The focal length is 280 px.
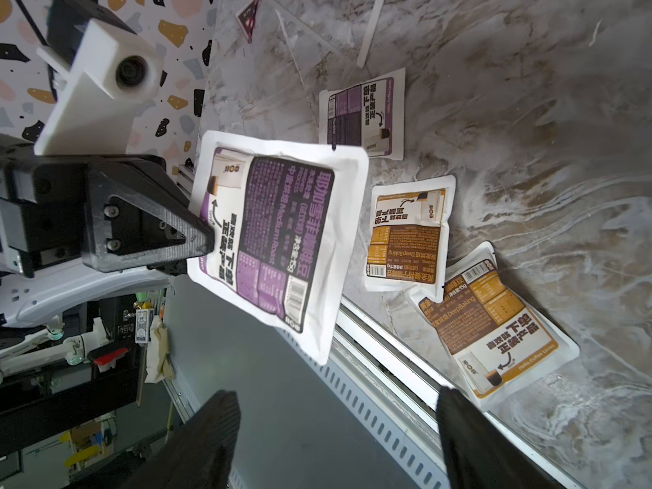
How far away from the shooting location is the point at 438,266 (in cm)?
26.7

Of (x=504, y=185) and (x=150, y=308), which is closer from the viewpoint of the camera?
(x=504, y=185)

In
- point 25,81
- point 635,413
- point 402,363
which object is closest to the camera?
point 635,413

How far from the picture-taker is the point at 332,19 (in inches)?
14.63

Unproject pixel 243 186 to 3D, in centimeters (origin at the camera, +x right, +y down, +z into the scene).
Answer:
(-4.9, -3.2, 17.1)

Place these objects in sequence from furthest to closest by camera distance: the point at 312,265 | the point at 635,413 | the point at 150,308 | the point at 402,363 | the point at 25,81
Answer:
the point at 150,308
the point at 25,81
the point at 402,363
the point at 635,413
the point at 312,265

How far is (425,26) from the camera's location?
29.0 cm

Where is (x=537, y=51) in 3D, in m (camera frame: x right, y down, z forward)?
(0.180, -0.153, 0.229)

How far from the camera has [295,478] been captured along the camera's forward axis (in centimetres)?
46.4

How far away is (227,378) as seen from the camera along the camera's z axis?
1.949ft

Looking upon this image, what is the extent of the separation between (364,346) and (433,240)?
16.5 centimetres

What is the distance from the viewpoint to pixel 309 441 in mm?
438

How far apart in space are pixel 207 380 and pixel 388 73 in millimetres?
677

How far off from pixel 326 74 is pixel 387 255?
254mm

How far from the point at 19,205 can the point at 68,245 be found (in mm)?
33

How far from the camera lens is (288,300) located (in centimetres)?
16.3

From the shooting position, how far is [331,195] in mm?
147

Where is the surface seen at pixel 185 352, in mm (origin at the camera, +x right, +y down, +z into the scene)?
(-355, 255, 731)

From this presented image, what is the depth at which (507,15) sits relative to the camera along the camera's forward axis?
24.2 centimetres

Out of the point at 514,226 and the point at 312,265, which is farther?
the point at 514,226

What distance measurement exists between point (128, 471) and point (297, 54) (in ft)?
9.604

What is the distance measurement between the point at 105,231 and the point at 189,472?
169 mm

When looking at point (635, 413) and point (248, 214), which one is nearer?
point (248, 214)
